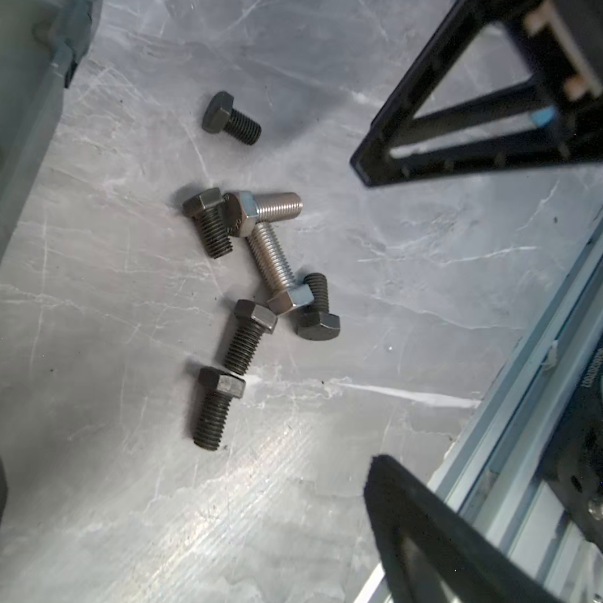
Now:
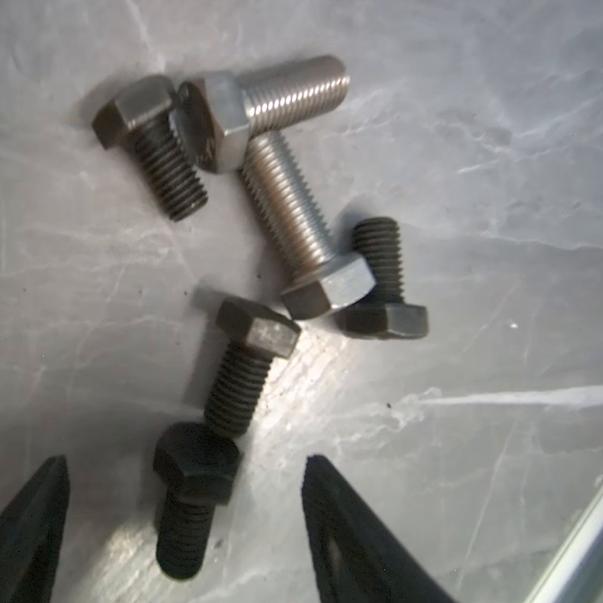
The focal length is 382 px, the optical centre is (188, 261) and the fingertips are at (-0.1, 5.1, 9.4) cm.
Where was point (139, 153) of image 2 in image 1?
[201, 222]
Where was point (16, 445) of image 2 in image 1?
[120, 365]
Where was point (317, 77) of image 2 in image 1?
[287, 201]
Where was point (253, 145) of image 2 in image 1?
[257, 226]
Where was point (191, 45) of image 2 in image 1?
[226, 177]
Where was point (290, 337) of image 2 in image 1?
[272, 318]
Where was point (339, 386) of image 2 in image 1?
[295, 365]
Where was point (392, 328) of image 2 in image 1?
[322, 323]
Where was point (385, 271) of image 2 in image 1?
[319, 298]
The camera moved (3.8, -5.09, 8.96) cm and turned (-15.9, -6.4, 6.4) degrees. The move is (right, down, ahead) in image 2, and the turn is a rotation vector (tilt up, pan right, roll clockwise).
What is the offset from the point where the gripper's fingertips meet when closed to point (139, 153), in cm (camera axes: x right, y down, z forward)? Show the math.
In image 1: (201, 222)
Lens distortion: small
Corrected for the turn = (201, 222) rotated by (15.9, 6.4, -6.4) degrees = (236, 104)
Parallax in x = 236 - 139 = 97 px
Pixels from centre = 236 - 188 = 48 px
Depth = (focal length · move right - pixels from centre · move ahead) / parallax = (382 · 3.8 - 48 · 8.96) / 97 = (1451.6 - 430.08) / 97 = 1021.52 / 97 = 10.5 cm
Right of the camera ≈ -1.3 cm
Down from the camera ≈ -2.8 cm
Offset = (right, down, depth) - fingertips = (-1.3, -2.8, 10.5) - (-0.1, 5.1, 9.4) = (-1.2, -7.9, 1.1) cm
Would the fingertips close on that exact spot? no
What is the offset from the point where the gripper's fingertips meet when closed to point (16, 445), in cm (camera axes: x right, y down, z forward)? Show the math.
In image 1: (120, 365)
Lens distortion: small
Corrected for the turn = (120, 365) rotated by (15.9, 6.4, -6.4) degrees = (171, 260)
Parallax in y = 260 - 445 = -185 px
Pixels from centre = 260 - 261 = -1 px
Depth = (focal length · move down - pixels from centre · move ahead) / parallax = (382 · (-5.09) - (-1) · 8.96) / (-185) = (-1944.38 - (-8.96)) / (-185) = -1935.42 / (-185) = 10.5 cm
Right of the camera ≈ -4.7 cm
Down from the camera ≈ 4.7 cm
Offset = (right, down, depth) - fingertips = (-4.7, 4.7, 10.5) - (-0.1, 5.1, 9.4) = (-4.6, -0.4, 1.1) cm
Would the fingertips close on that exact spot? maybe
